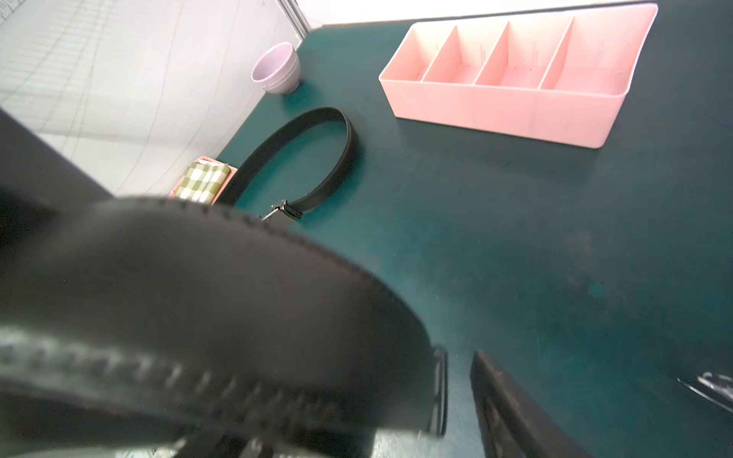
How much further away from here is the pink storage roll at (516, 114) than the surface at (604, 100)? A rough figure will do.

~58 millimeters

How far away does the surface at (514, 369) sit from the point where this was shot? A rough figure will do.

~238 millimeters

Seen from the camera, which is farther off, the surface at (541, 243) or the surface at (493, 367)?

the surface at (541, 243)

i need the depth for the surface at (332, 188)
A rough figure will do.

~424 millimeters

